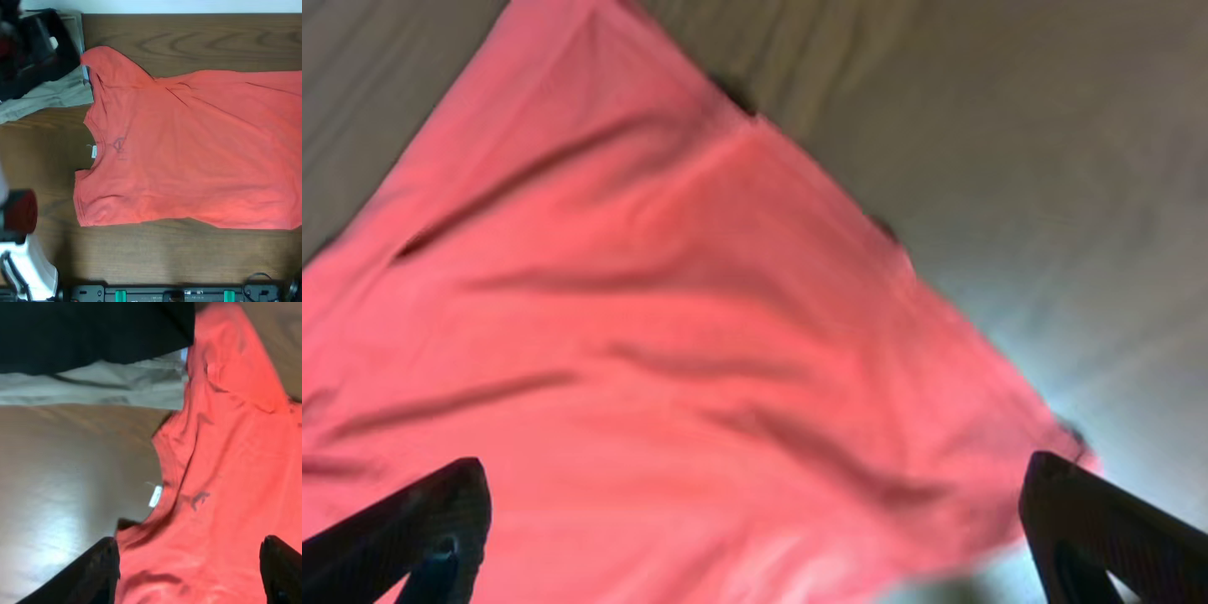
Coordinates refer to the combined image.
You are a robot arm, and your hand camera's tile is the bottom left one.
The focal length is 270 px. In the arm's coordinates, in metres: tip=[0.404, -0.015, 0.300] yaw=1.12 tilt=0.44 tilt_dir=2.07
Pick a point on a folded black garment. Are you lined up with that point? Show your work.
Folded black garment: pixel (70, 332)
Going straight down, the gripper lands at: (131, 455)
Error right in the picture ≈ -0.065 m
Error up in the picture ≈ 0.134 m
Picture right, in the arm's axes = (cos(yaw), sin(yaw)) = (cos(1.12), sin(1.12)) = (0.436, 0.900)
Picture up, in the arm's axes = (-sin(yaw), cos(yaw)) = (-0.900, 0.436)
Move = error right · picture right + error up · picture up = -0.065 · (0.436, 0.900) + 0.134 · (-0.900, 0.436) = (-0.149, 0.000) m
Target = tip + move = (0.404, -0.015) + (-0.149, 0.000) = (0.255, -0.015) m
Length of the move = √((-0.149)² + 0.000²) = 0.149 m
Lined up (within 0.02 m)? 0.149 ≥ 0.02, so no
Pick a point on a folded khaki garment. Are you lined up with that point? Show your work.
Folded khaki garment: pixel (78, 386)
Going straight down, the gripper lands at: (131, 455)
Error right in the picture ≈ -0.063 m
Error up in the picture ≈ 0.087 m
Picture right, in the arm's axes = (cos(yaw), sin(yaw)) = (cos(1.12), sin(1.12)) = (0.436, 0.900)
Picture up, in the arm's axes = (-sin(yaw), cos(yaw)) = (-0.900, 0.436)
Move = error right · picture right + error up · picture up = -0.063 · (0.436, 0.900) + 0.087 · (-0.900, 0.436) = (-0.106, -0.019) m
Target = tip + move = (0.404, -0.015) + (-0.106, -0.019) = (0.298, -0.034) m
Length of the move = √((-0.106)² + (-0.019)²) = 0.108 m
Lined up (within 0.02 m)? 0.108 ≥ 0.02, so no
